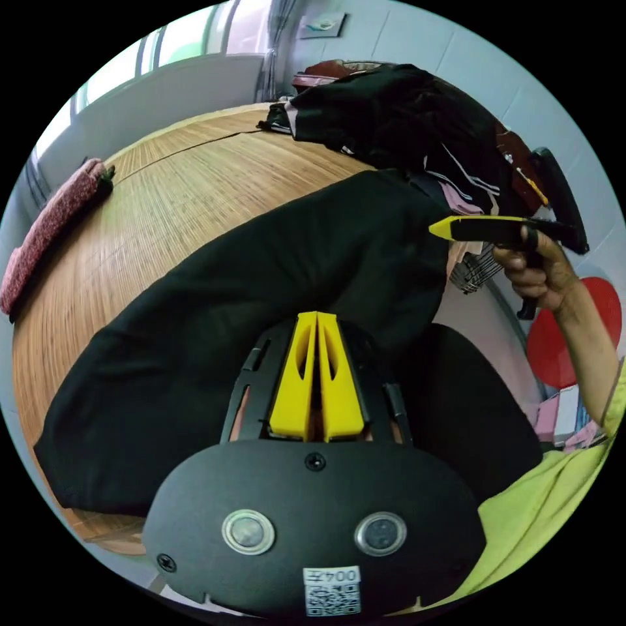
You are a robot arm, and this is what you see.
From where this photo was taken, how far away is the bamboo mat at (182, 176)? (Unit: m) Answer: 0.299 m.
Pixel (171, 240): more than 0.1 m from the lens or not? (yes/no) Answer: Yes.
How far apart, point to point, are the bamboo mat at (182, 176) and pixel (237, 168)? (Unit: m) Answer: 0.145 m
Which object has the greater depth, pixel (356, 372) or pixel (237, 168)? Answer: Pixel (237, 168) is further.
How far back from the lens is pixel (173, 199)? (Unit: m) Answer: Depth: 0.262 m.
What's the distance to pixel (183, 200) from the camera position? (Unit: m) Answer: Looks like 0.263 m.
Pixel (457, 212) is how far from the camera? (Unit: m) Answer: I'd estimate 0.414 m.
